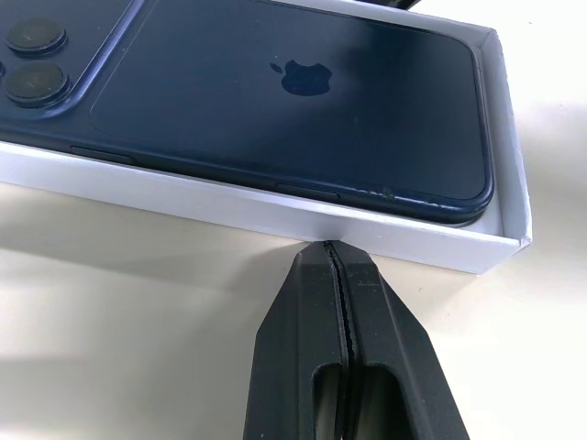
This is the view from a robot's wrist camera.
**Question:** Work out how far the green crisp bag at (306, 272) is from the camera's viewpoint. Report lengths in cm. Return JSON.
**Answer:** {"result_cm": null}

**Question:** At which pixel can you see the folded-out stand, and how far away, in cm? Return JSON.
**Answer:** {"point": null, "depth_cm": null}

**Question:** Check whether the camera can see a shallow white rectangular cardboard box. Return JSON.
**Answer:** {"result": true}

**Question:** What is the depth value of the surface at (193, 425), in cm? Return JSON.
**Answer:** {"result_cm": 8.1}

